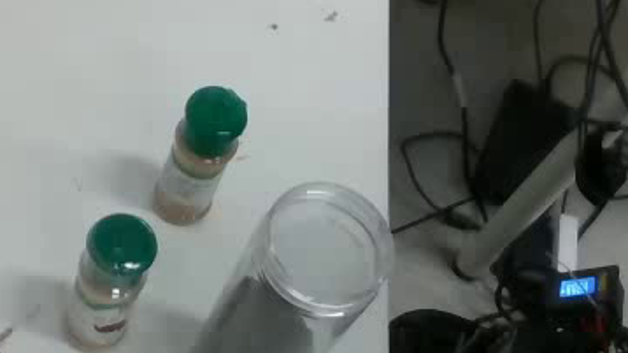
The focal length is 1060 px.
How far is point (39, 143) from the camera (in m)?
0.684
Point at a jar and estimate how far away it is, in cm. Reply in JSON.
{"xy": [121, 246], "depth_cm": 54.7}
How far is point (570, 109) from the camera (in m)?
1.490
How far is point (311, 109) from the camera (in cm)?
73.8
